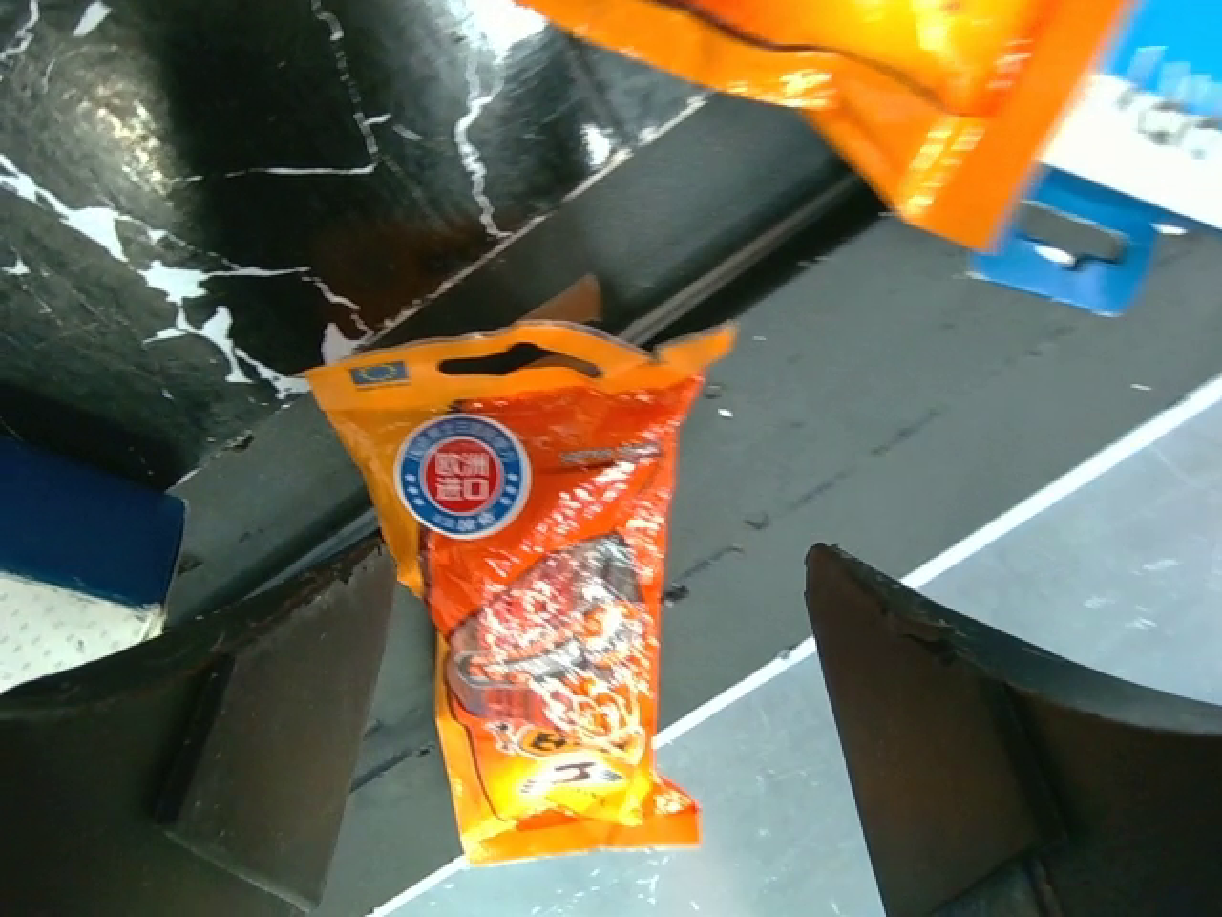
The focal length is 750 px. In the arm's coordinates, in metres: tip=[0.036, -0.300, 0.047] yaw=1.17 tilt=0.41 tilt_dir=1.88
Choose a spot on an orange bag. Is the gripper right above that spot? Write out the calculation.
Orange bag: at (520, 486)
Going straight down, the gripper lands at: (591, 534)
Gap right in the picture ~ -0.014 m
Gap up in the picture ~ 0.015 m
Picture right, in the arm's axes = (cos(yaw), sin(yaw)) = (cos(1.17), sin(1.17)) = (0.390, 0.921)
Picture up, in the arm's axes = (-sin(yaw), cos(yaw)) = (-0.921, 0.390)
Move = gap right * picture right + gap up * picture up = -0.014 * (0.390, 0.921) + 0.015 * (-0.921, 0.390) = (-0.019, -0.007) m
New position = tip + move = (0.036, -0.300) + (-0.019, -0.007) = (0.017, -0.307) m
Length of the move = sqrt((-0.019)**2 + (-0.007)**2) = 0.02025 m
Lined up (within 0.02 m)? 0.02025 >= 0.02, so no
